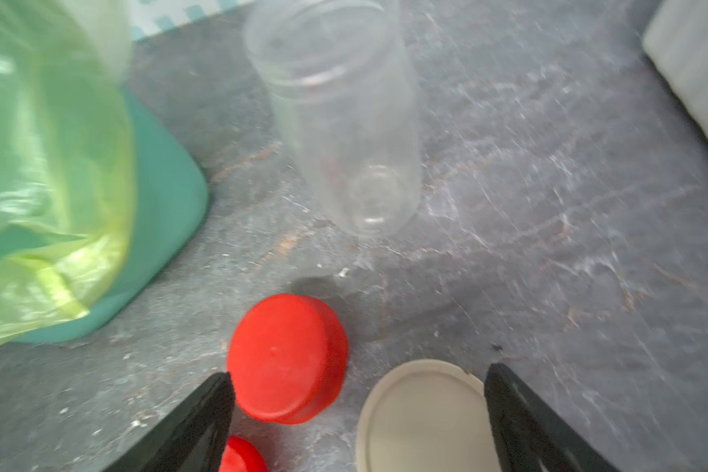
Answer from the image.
What's the horizontal offset of the beige lid at (425, 425) from the tool tip in this view, in cm? Roughly is fine. About 4 cm right.
Please estimate how far the beige lid at (425, 425) lies ahead of the gripper tips along its pointing axis. Report lengths in cm. Roughly is fine. About 3 cm, forward only.
From the wrist camera's point of view, how high or low is the beige lid at (425, 425) relative to the gripper's aim, in cm? Roughly is fine. A correction of 6 cm down.
